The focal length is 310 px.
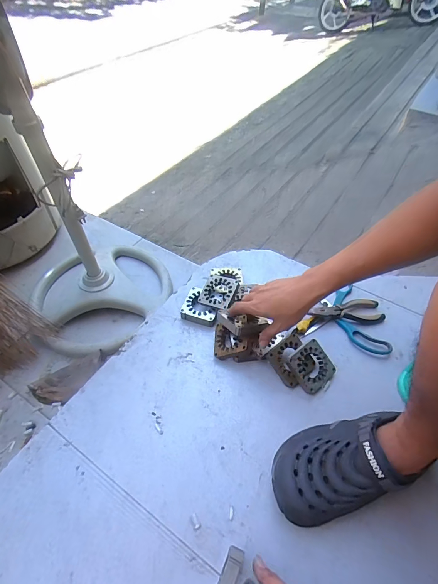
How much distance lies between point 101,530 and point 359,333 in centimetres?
55.9

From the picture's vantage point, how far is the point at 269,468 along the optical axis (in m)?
0.487

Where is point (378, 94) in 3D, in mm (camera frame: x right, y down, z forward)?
(1125, -1394, 2187)

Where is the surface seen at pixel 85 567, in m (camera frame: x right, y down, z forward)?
(-0.178, 0.366, 0.410)

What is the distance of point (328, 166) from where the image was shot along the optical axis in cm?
149.3

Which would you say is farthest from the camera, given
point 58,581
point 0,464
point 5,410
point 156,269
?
point 156,269

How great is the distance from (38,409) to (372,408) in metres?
0.722

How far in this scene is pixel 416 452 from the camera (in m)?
0.395

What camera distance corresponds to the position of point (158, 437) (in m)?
0.513

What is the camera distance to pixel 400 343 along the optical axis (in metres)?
0.628

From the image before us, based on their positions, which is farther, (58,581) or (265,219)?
(265,219)

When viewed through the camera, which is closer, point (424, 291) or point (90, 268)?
point (424, 291)

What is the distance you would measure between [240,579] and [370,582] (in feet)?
0.572

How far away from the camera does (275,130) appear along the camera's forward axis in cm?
229.5

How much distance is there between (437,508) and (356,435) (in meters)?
0.168

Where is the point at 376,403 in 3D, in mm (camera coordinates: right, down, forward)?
(280, 199, 551)

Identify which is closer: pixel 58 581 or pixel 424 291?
pixel 58 581

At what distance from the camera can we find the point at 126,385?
0.568 metres

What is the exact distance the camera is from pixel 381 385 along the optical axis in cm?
57.7

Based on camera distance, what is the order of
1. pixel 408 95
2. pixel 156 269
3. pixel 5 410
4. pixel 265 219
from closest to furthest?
pixel 5 410 → pixel 156 269 → pixel 265 219 → pixel 408 95

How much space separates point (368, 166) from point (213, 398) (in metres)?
1.282

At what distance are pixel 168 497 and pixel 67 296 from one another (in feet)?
2.020

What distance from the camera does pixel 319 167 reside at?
1532 millimetres
